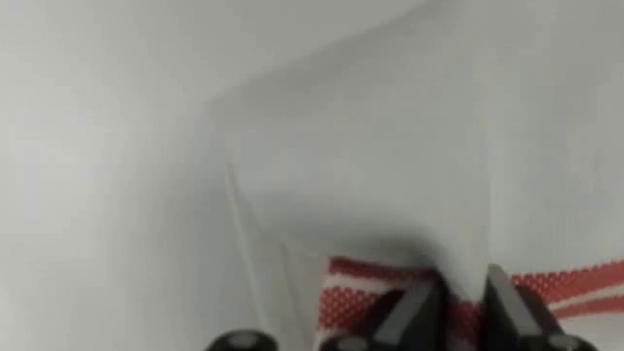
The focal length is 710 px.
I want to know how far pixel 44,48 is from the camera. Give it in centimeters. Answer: 23.5
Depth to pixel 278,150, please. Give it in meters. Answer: 0.159
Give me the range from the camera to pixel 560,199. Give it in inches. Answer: 6.3
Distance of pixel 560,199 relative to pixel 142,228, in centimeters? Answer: 14.3
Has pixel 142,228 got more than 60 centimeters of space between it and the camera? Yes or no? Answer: No
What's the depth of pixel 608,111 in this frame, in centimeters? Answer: 16.0
